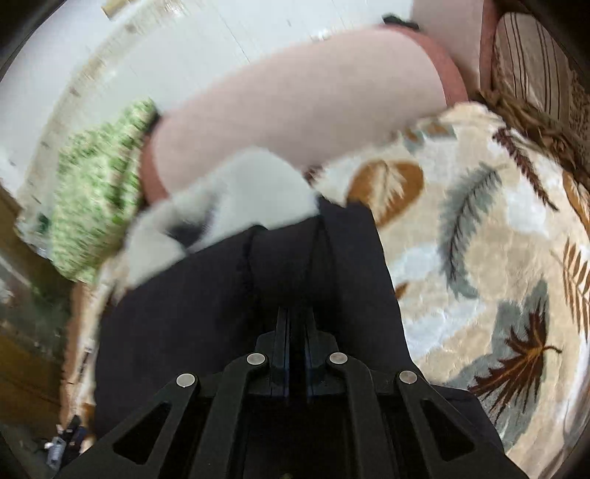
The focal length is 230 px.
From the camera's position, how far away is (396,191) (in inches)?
10.92

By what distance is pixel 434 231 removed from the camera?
0.224 meters

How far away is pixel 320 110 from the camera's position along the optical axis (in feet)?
1.130

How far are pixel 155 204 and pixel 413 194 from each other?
513mm

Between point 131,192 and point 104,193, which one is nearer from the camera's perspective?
point 104,193

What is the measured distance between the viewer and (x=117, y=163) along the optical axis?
363 millimetres

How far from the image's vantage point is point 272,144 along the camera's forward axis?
0.378m

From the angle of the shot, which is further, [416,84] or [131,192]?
[131,192]

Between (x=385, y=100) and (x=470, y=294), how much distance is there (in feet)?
1.183

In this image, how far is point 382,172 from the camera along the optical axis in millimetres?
309

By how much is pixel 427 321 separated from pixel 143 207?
22.18 inches

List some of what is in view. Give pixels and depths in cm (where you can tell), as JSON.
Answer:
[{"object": "coat", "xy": [221, 295]}, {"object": "leaf blanket", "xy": [479, 258], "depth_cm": 17.9}]

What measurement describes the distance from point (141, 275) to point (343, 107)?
1.443 feet

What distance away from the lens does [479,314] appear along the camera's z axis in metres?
0.155

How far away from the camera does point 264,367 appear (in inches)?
2.97

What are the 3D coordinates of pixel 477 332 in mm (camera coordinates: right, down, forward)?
(172, 73, 148)

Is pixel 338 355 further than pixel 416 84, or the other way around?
pixel 416 84

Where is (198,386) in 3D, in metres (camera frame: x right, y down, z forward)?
(-0.033, 0.046, 0.064)
